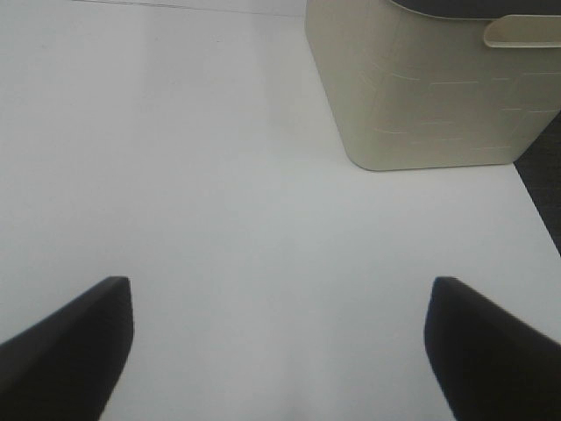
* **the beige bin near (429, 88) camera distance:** 38.6 cm
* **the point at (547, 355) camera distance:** 8.0 cm
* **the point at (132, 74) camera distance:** 55.7 cm
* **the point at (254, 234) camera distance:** 41.8 cm
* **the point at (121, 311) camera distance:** 11.1 cm
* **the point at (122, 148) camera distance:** 47.5 cm
